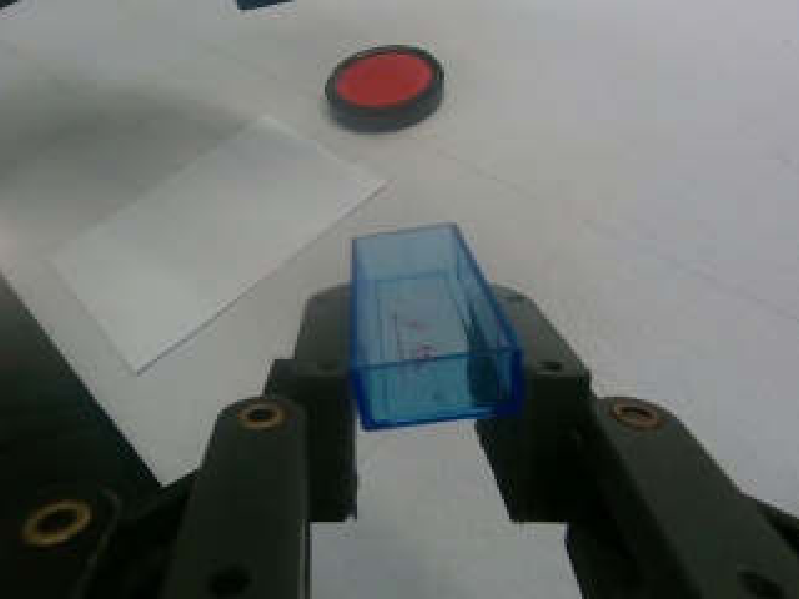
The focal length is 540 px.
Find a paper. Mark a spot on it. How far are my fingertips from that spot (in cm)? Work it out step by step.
Where the fingertips would meet: at (409, 330), depth ≈ 11.2 cm
Paper: at (186, 250), depth ≈ 27.0 cm
Ahead = object depth - fingertip depth = 27.0 - 11.2 = 15.8 cm
Right of the fingertips ≈ -9.8 cm
Down from the fingertips ≈ -3.0 cm
Distance = sqrt(ahead^2 + right^2 + down^2) = sqrt(15.8^2 + (-9.8)^2 + (-3.0)^2) = 18.8 cm
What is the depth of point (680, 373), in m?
0.194
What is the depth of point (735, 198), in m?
0.238
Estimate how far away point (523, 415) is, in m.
0.075
